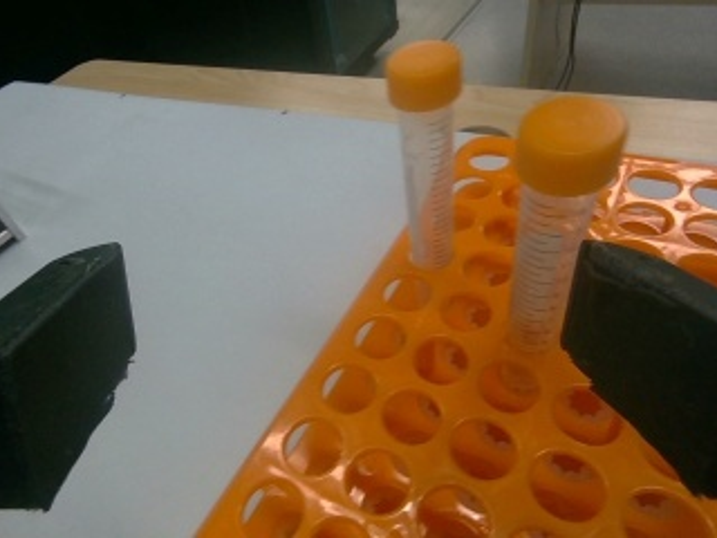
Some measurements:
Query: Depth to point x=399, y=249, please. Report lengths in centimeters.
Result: Estimated at 21 cm.
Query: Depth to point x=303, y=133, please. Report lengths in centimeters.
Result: Estimated at 37 cm.
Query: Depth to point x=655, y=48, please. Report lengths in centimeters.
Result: Estimated at 170 cm.
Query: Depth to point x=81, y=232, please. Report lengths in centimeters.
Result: Estimated at 32 cm.
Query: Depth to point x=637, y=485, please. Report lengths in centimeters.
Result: Estimated at 13 cm.
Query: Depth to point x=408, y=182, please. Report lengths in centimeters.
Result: Estimated at 17 cm.
